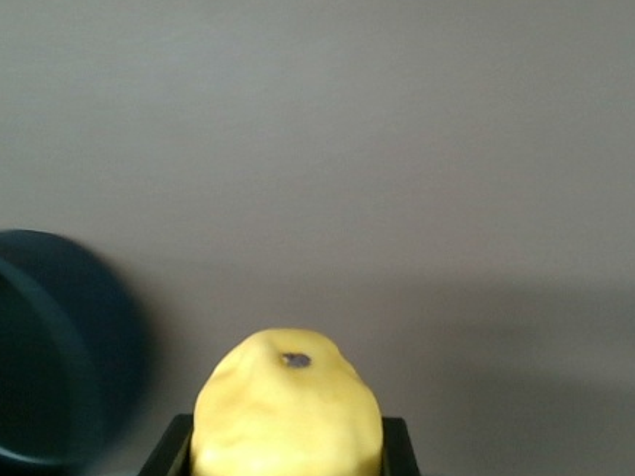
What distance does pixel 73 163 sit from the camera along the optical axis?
1.143ft

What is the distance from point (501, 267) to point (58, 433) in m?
0.279

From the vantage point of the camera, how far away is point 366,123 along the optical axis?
323mm

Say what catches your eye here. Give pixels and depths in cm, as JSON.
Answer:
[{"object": "potato", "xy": [287, 466], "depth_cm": 12.6}]

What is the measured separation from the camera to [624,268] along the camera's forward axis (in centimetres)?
31.1

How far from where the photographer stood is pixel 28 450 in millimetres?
338

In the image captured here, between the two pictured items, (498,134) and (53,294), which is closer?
(53,294)

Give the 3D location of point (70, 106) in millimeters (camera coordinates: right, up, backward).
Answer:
(-150, 80, -345)

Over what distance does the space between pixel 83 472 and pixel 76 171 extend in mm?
176

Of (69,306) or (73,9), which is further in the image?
(73,9)

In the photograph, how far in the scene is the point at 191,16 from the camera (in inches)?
12.98

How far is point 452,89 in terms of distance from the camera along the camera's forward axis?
31.4 centimetres

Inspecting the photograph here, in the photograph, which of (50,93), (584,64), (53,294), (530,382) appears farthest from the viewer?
(50,93)

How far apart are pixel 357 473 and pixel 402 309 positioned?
205 millimetres

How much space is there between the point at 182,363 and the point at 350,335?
107 mm

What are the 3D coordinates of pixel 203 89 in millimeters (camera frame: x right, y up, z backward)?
(-67, 87, -333)

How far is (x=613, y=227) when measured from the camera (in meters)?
0.309

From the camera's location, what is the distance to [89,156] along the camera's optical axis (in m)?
0.347
